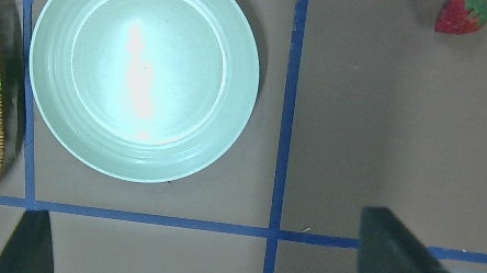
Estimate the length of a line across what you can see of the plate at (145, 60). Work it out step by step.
Real size ≈ 19.4 cm
Edges: (30, 67), (258, 67)
Size in pixels = 258 − 30 = 228 px
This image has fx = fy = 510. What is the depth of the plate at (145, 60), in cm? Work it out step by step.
Distance from the camera = focal length × real size ÷ size in pixels = 510 × 19.4 ÷ 228 = 43.4 cm
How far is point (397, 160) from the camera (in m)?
0.44
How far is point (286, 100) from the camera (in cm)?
44.3
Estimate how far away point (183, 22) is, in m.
0.43
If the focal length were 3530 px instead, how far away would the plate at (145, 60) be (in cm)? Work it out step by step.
Distance from the camera = focal length × real size ÷ size in pixels = 3530 × 19.4 ÷ 228 = 300.4 cm
